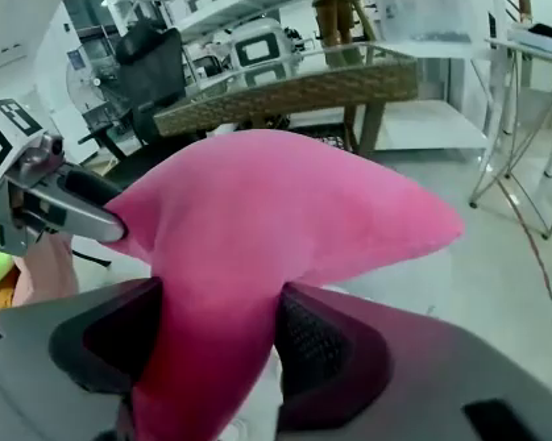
At what distance from the camera does the spot at pixel <320, 103> appear? No need to be exact. Answer: approx. 33cm
So how far is the spot at pixel <164, 55> from the spot at pixel <140, 94>? No need to be exact. Answer: approx. 29cm
Can you see whether the spot at pixel <140, 94> or the spot at pixel <327, 113> is farther from the camera? Answer: the spot at pixel <327, 113>
Give me the depth of the spot at pixel <164, 55>. No need to be exact. Answer: approx. 69cm
